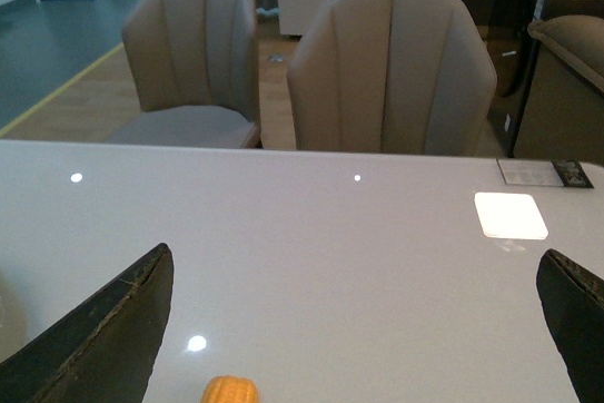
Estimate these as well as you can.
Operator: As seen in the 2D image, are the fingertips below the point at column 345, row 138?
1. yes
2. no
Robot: 1. yes
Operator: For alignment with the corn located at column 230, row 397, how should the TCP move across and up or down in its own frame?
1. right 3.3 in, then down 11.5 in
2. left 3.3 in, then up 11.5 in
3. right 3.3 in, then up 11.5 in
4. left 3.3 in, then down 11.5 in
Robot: 4. left 3.3 in, then down 11.5 in
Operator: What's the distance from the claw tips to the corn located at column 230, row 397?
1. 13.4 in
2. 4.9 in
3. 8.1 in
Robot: 1. 13.4 in
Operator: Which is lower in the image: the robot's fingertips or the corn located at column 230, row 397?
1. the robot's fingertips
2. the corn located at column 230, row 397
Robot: 2. the corn located at column 230, row 397
